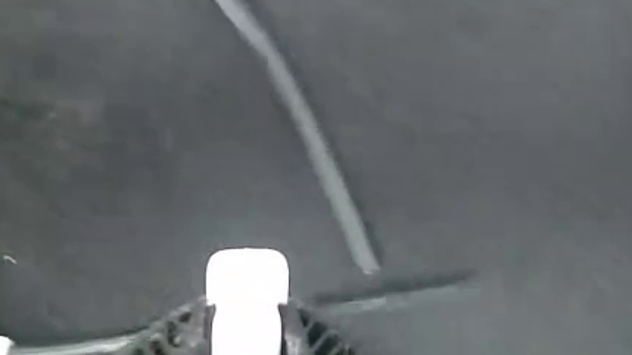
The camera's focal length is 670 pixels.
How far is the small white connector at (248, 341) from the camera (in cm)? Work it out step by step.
Actual span ≈ 1.3 cm
Endpoints: (209, 339), (282, 344)
Span in the image = sqrt((282 - 209)^2 + (344 - 339)^2) = 73 px
Depth = focal length * actual span / span in the image = 670 * 1.3 / 73 = 11.9 cm
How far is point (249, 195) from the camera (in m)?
0.176
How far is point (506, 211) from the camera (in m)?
0.176
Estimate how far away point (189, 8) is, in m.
0.164
